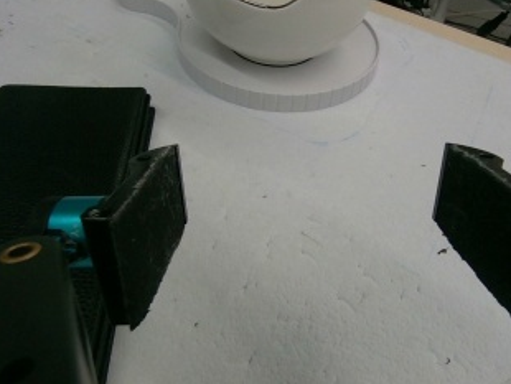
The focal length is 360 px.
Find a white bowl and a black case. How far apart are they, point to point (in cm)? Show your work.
White bowl: pixel (281, 25), depth ≈ 21.7 cm
Black case: pixel (55, 140), depth ≈ 19.7 cm
Offset across the image ≈ 14.4 cm
Depth offset = 21.7 - 19.7 = 2.0 cm
Total distance = sqrt(offset across the image^2 + depth offset^2) = sqrt(14.4^2 + 2.0^2) = 14.5 cm
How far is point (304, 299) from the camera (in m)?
0.173
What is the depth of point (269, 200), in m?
0.208
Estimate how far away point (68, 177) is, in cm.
18.3
